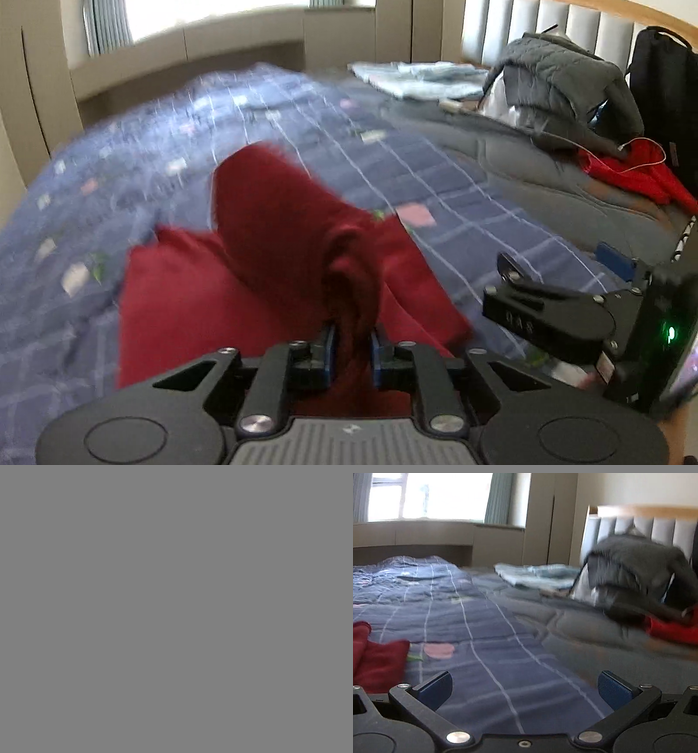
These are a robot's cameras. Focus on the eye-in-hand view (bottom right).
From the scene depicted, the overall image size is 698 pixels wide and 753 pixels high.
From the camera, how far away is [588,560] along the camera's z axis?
0.712 m

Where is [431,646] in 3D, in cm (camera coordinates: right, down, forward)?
(-12.1, 4.3, 26.9)

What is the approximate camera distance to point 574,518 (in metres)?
2.154

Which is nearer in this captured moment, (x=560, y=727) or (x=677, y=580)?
(x=560, y=727)

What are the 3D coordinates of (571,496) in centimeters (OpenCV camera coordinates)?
(47.5, -120.8, 207.4)

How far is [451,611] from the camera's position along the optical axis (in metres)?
0.408

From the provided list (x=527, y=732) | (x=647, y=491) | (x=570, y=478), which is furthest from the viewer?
(x=570, y=478)

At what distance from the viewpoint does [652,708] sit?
0.072 metres

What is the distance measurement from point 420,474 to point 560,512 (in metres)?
1.571

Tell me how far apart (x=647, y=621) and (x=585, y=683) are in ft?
1.316

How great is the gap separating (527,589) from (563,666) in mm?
632

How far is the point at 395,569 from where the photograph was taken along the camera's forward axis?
36.27 inches

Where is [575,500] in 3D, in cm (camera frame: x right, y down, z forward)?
(51.9, -117.5, 209.7)

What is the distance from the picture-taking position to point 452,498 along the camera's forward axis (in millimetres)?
2106

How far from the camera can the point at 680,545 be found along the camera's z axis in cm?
98.1

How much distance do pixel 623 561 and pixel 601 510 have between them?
1255mm

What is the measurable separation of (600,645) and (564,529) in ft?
6.508

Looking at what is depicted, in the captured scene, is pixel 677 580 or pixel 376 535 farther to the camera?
pixel 376 535

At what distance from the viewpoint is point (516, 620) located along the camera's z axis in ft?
1.280

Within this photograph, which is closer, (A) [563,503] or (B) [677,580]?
(B) [677,580]

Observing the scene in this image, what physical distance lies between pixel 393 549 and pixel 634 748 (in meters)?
2.048

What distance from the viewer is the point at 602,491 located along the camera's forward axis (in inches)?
68.07

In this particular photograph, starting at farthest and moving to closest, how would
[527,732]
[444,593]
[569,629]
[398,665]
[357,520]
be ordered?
[357,520], [444,593], [569,629], [398,665], [527,732]
